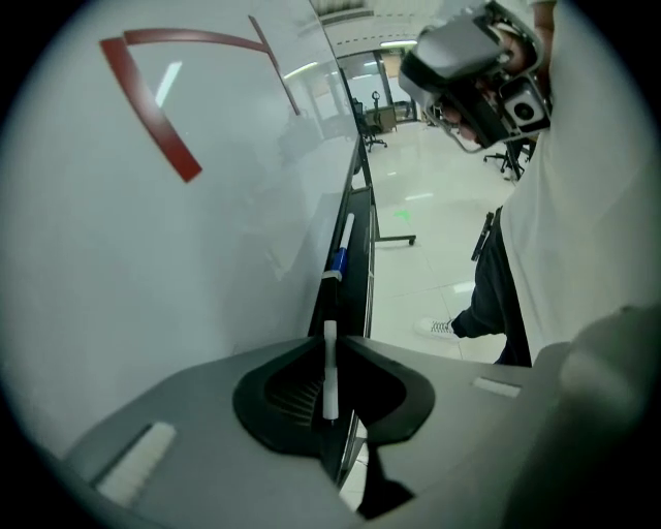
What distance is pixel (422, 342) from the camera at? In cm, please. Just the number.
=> 76.6
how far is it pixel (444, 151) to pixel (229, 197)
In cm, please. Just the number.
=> 361.4
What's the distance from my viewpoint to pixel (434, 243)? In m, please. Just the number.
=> 1.189
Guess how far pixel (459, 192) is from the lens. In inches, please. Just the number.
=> 58.3
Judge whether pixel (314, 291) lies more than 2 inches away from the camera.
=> Yes
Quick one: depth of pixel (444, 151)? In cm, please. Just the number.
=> 215.8
